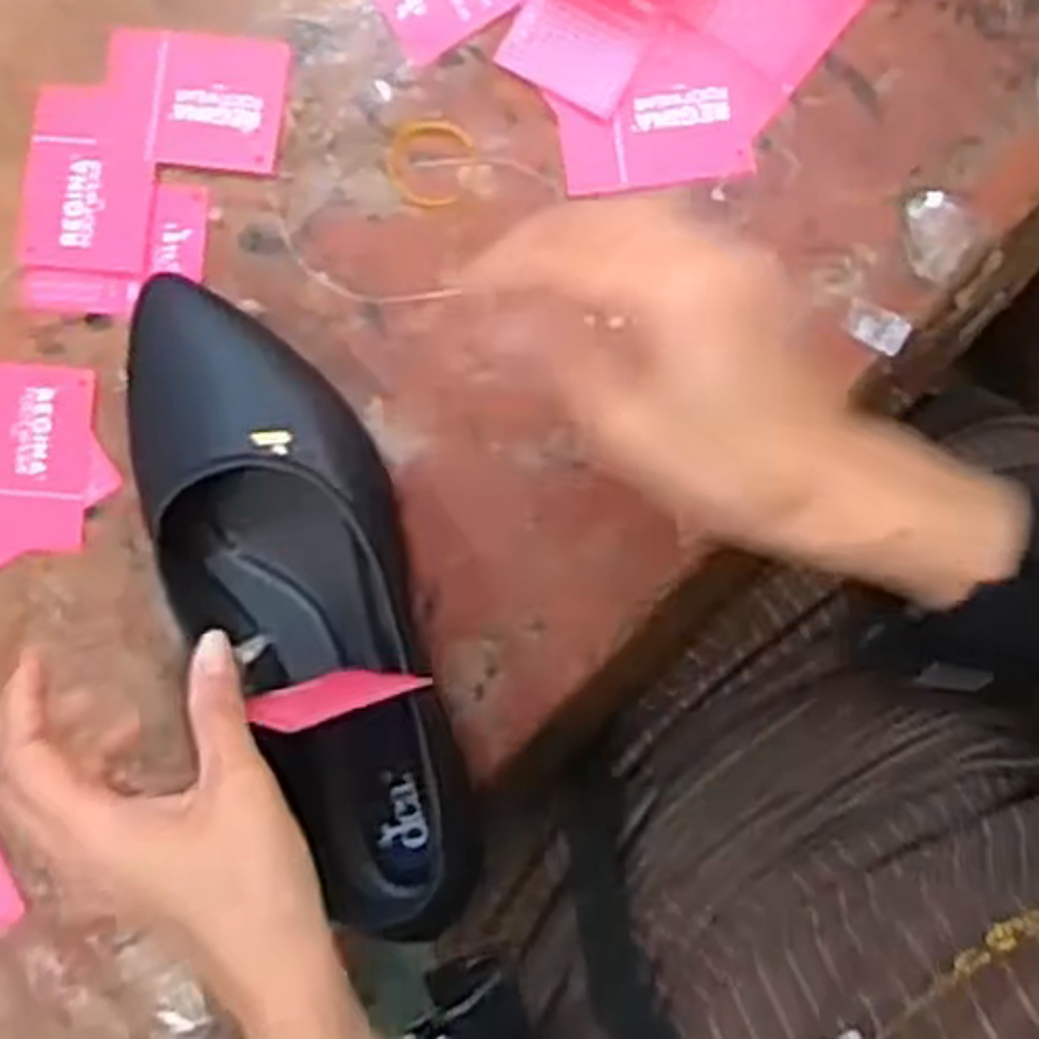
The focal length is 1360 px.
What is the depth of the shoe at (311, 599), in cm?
52.5
